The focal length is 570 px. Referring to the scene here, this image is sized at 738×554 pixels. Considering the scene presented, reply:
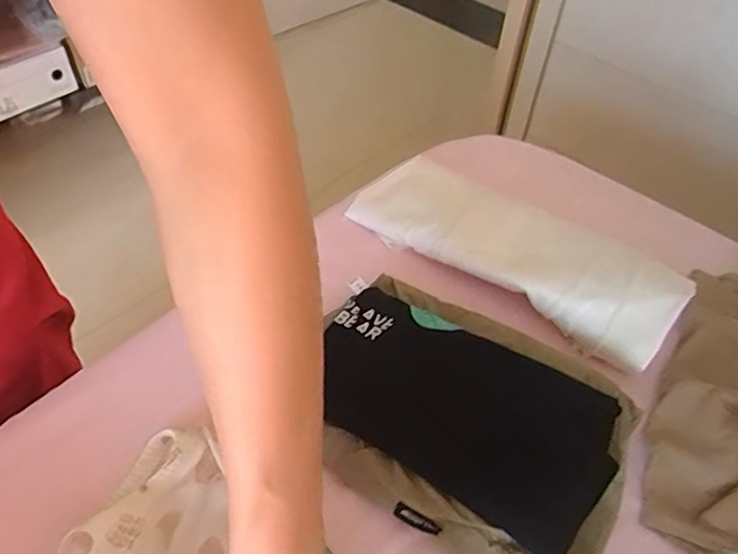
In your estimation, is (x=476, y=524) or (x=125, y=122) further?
(x=476, y=524)

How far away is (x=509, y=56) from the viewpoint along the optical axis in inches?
46.81

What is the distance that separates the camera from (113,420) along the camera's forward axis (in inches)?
19.03

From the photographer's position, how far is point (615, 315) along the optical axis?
20.39 inches

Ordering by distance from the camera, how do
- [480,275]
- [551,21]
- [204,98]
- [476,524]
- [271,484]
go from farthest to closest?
[551,21] > [480,275] > [476,524] > [271,484] > [204,98]

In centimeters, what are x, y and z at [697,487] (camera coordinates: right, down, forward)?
(26.1, 16.7, 45.4)

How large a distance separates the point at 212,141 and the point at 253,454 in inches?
5.57

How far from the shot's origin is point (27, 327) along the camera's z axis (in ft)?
1.677

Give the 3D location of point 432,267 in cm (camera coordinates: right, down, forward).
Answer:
(6.7, -1.0, 60.5)

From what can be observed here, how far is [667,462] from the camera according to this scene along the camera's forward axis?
469mm

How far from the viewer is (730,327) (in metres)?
0.557

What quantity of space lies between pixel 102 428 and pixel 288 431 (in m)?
0.290

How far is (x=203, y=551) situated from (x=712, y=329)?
1.625ft

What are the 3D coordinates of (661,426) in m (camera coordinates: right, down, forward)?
(0.247, 0.126, 0.481)

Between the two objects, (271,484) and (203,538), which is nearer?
(271,484)

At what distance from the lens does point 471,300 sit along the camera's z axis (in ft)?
1.940

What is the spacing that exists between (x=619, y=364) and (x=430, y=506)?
9.14 inches

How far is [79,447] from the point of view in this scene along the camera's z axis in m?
0.472

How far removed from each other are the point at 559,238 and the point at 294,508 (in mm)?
413

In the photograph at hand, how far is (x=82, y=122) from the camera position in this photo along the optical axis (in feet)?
4.990

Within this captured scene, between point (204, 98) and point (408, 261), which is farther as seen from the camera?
point (408, 261)

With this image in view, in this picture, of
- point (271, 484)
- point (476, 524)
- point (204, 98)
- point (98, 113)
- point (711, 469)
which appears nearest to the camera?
point (204, 98)

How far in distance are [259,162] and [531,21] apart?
1.043m
